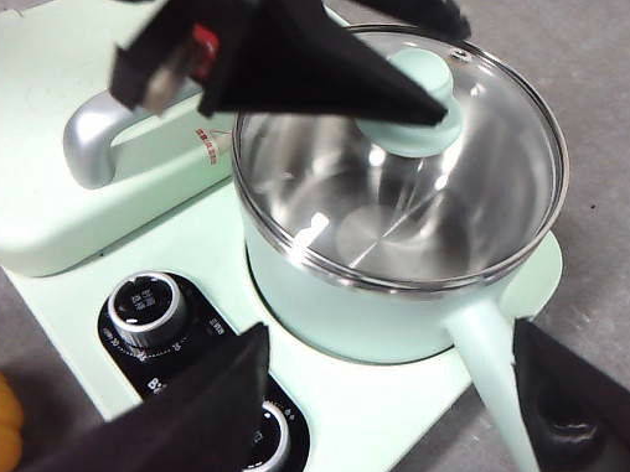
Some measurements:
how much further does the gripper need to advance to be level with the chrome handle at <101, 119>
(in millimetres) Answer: approximately 165 millimetres
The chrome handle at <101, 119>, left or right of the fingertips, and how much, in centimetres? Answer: left: 14.1 centimetres
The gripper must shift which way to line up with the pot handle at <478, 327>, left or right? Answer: right
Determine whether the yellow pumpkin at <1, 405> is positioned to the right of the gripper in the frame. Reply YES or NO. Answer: NO
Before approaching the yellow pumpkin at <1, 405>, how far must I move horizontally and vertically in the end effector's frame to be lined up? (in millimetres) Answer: left: 190 millimetres, down: 117 millimetres
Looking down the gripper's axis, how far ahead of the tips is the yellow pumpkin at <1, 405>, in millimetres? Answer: approximately 114 millimetres
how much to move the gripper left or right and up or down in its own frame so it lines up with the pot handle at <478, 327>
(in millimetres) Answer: right: 37 millimetres, down: 65 millimetres
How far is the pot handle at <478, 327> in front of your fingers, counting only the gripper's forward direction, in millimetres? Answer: approximately 102 millimetres
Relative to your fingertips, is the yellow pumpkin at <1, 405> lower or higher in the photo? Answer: lower
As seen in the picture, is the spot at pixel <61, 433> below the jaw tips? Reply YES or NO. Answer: YES
